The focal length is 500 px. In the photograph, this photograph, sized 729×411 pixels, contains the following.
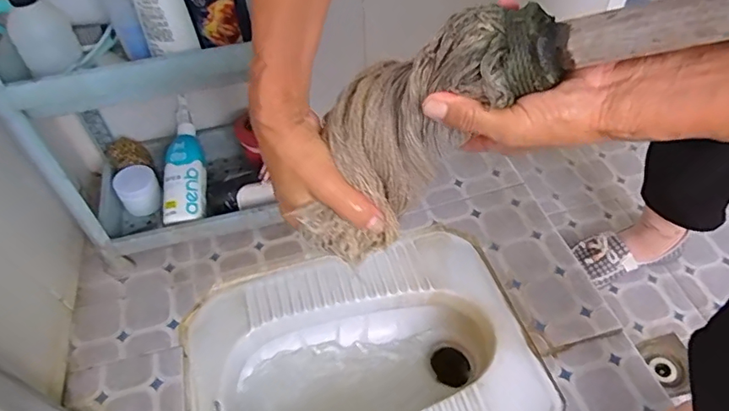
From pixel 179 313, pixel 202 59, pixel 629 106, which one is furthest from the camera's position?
pixel 179 313

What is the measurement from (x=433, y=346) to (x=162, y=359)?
17.23 inches

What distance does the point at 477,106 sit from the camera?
32.5cm

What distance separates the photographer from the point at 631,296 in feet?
2.93

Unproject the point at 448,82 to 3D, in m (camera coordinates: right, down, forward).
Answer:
(0.054, -0.079, 0.326)

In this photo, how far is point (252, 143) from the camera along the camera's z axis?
0.89 metres

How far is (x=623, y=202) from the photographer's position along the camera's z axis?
1.00m

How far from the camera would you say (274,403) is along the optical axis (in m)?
0.79

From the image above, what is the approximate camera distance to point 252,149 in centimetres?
89.1

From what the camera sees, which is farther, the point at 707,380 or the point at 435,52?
the point at 707,380

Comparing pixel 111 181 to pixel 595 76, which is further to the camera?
pixel 111 181

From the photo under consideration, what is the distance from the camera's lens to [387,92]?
375 millimetres

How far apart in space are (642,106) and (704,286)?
0.77 meters

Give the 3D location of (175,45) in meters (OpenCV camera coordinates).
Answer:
(-0.228, -0.192, 0.606)

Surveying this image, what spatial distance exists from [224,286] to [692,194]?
76.3 cm

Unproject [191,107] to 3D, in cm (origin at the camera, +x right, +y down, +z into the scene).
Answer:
(-31.1, -17.5, 90.4)

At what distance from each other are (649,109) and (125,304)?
0.78m

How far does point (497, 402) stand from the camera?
681mm

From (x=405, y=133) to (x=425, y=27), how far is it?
25.42 inches

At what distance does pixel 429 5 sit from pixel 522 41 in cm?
66.5

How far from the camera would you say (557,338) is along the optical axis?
2.385ft

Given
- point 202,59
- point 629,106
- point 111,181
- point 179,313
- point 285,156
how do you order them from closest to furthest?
1. point 629,106
2. point 285,156
3. point 202,59
4. point 179,313
5. point 111,181
